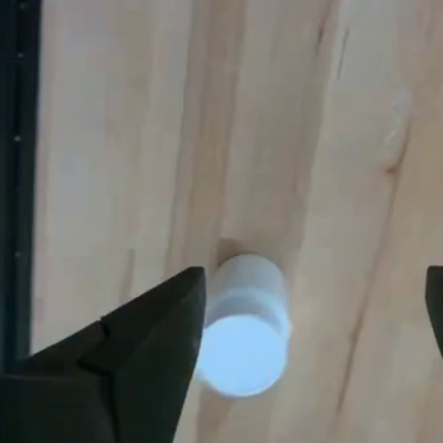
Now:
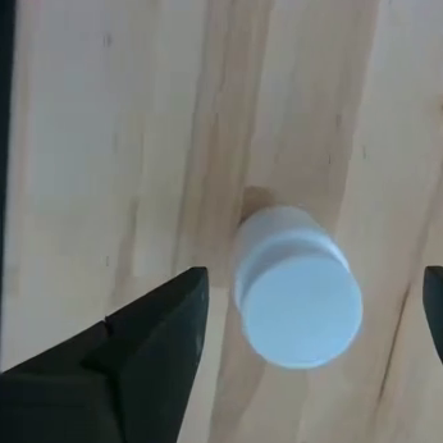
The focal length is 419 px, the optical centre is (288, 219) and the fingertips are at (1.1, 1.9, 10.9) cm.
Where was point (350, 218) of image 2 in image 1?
[307, 264]
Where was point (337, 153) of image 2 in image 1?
[295, 211]
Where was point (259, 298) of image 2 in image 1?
[209, 344]
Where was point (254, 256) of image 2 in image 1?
[219, 299]
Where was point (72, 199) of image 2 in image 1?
[84, 247]
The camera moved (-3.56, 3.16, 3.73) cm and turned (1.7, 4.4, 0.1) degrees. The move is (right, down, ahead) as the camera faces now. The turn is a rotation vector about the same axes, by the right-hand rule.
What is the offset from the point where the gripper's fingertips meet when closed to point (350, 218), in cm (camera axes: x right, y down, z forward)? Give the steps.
Same point in image 1: (307, 264)
Lens distortion: small
With the camera's turn undone = (307, 264) rotated by (-1.7, -4.4, -0.1) degrees = (275, 277)
Disparity in x = 275 - 350 = -75 px
Pixels from centre = 275 - 288 = -13 px
Depth = (focal length * move right - pixels from centre * move ahead) / disparity = (419 * (-3.56) - (-13) * 3.73) / (-75) = (-1491.64 - (-48.49)) / (-75) = -1443.15 / (-75) = 19.2 cm
Right of the camera = (x - centre x) * depth / focal length = (350 - 288) * 19.2 / 419 = 2.8 cm
Down from the camera = (y - centre y) * depth / focal length = (218 - 219) * 19.2 / 419 = 0.0 cm
From the fingertips = (right, down, depth) - fingertips = (2.8, 0.0, 19.2) - (1.1, 1.9, 10.9) = (1.7, -1.9, 8.3) cm
Is that point where the fingertips would close? no
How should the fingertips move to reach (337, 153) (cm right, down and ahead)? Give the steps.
Same point in image 1: (295, 211)
Lens distortion: small
With the camera's turn undone = (295, 211) rotated by (-1.7, -4.4, -0.1) degrees = (263, 223)
Disparity in x = 263 - 337 = -74 px
Pixels from centre = 263 - 288 = -25 px
Depth = (focal length * move right - pixels from centre * move ahead) / disparity = (419 * (-3.56) - (-25) * 3.73) / (-74) = (-1491.64 - (-93.25)) / (-74) = -1398.39 / (-74) = 18.9 cm
Right of the camera = (x - centre x) * depth / focal length = (337 - 288) * 18.9 / 419 = 2.2 cm
Down from the camera = (y - centre y) * depth / focal length = (153 - 219) * 18.9 / 419 = -3.0 cm
From the fingertips = (right, down, depth) - fingertips = (2.2, -3.0, 18.9) - (1.1, 1.9, 10.9) = (1.1, -4.9, 8.0) cm
Is that point where the fingertips would close? no
